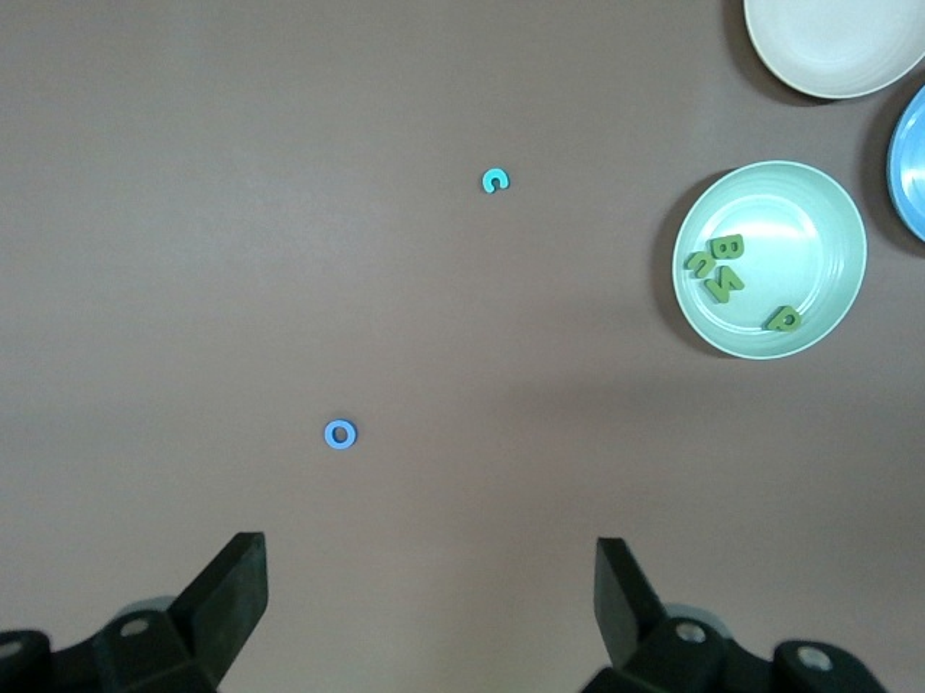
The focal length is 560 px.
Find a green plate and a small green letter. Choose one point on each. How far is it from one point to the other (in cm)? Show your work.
Green plate: at (769, 260), depth: about 57.9 cm
Small green letter: at (730, 246), depth: about 57.0 cm
Gap across the image: about 4.7 cm
Depth gap = 57.9 - 57.0 = 0.9 cm
Total distance = sqrt(gap across the image^2 + depth gap^2) = sqrt(4.7^2 + 0.9^2) = 4.8 cm
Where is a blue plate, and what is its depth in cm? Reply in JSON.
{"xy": [898, 179], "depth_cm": 55.4}
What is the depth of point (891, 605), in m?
0.652
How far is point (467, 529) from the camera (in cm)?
62.6
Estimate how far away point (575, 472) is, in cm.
61.8
